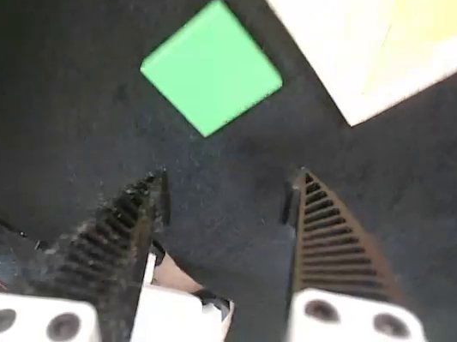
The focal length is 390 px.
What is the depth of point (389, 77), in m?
0.137
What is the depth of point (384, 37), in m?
0.130
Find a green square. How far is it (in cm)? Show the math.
Position in the image: (211, 67)
Edge pixels: (177, 31), (245, 112)
Size in pixels = √((245 − 177)² + (112 − 31)²) = 106 px
Physical size ≈ 3.8 cm
Depth = focal length × physical size / size in pixels = 390 × 3.8 / 106 = 14.0 cm
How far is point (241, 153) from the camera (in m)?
0.163
